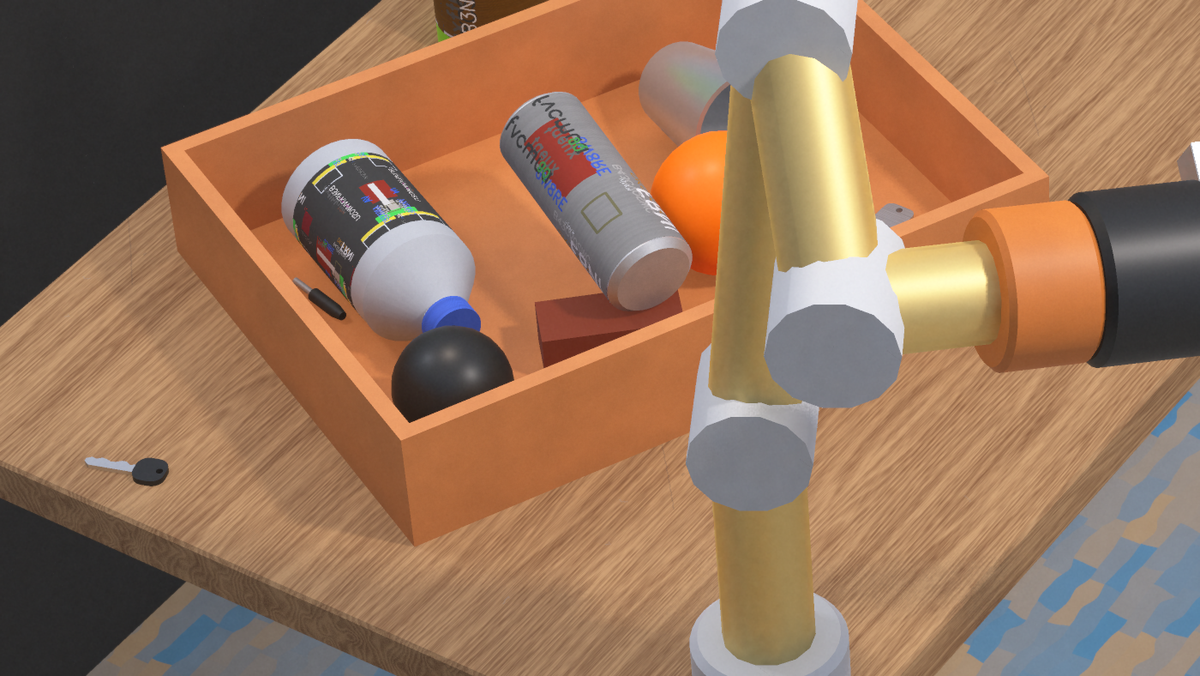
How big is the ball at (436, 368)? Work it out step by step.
True size ≈ 6.1 cm
Opposite edges: (391, 387), (497, 344)
Apparent size = √((497 - 391)² + (387 - 344)²) = 114 px
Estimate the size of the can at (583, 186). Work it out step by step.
True size ≈ 13.9 cm
Opposite edges: (523, 105), (667, 298)
Apparent size = √((667 - 523)² + (298 - 105)²) = 241 px
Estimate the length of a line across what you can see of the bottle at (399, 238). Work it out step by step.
True size ≈ 6.9 cm
Opposite edges: (338, 290), (434, 210)
Apparent size = √((434 - 338)² + (290 - 210)²) = 125 px
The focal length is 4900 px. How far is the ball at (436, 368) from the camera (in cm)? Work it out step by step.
Depth = focal length · true size / apparent size = 4900 · 6.1 / 114 = 262.2 cm
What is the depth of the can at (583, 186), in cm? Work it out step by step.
Depth = focal length · true size / apparent size = 4900 · 13.9 / 241 = 282.6 cm
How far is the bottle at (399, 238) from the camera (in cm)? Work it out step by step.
Depth = focal length · true size / apparent size = 4900 · 6.9 / 125 = 270.5 cm
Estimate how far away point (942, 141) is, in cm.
277.1
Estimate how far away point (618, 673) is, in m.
2.52
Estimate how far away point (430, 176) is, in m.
2.84
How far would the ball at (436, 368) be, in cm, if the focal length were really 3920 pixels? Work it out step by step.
Depth = focal length · true size / apparent size = 3920 · 6.1 / 114 = 209.8 cm
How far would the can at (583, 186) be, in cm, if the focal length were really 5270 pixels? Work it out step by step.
Depth = focal length · true size / apparent size = 5270 · 13.9 / 241 = 304.0 cm
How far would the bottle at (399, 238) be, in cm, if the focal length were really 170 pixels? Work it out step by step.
Depth = focal length · true size / apparent size = 170 · 6.9 / 125 = 9.4 cm
